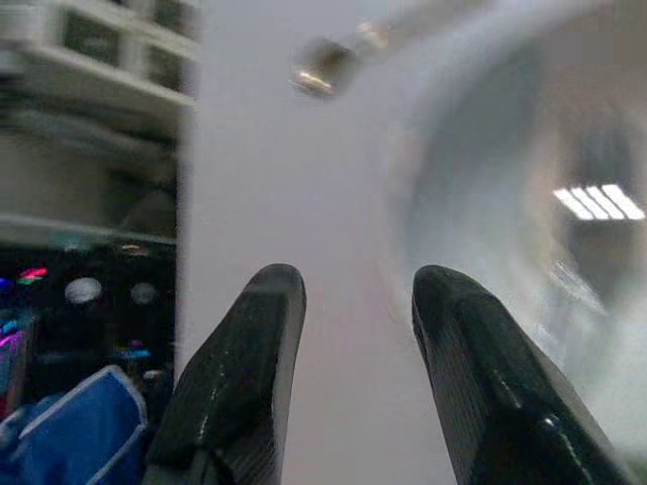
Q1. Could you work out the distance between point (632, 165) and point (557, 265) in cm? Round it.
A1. Approx. 5 centimeters

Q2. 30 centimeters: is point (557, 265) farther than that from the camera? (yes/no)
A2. No

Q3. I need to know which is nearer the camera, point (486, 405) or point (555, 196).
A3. Point (486, 405)

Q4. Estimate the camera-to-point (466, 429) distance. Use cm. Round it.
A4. Approx. 7 centimeters

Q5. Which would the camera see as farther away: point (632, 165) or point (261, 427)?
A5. Point (632, 165)

